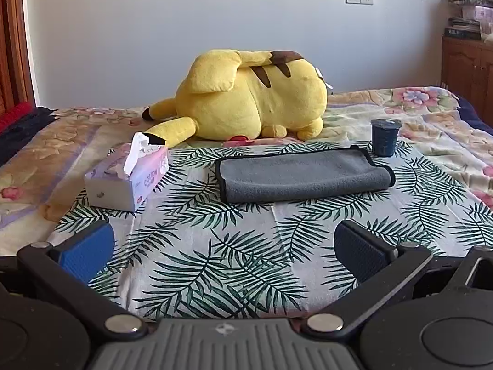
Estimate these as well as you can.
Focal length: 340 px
How long is the yellow plush toy near 232,92, as best you can tell, in centimetres? Tell me briefly.
Estimated 44.5 centimeters.
Measured side to side, is the yellow plush toy near 232,92 larger than 15 centimeters? (yes/no)
Yes
How far is the dark blue cup near 385,129 from where the picture was taken, in centimetres? Tell me briefly.
Its depth is about 63.5 centimeters.
need distance the grey towel near 286,177 to the leaf-print cloth near 194,254
In centimetres, please. Tell me briefly.
Close to 22.9 centimeters.
Guess how far the tissue box near 109,191 is from the lens. In centimetres, please. Tell me briefly.
I'd estimate 49.4 centimeters.
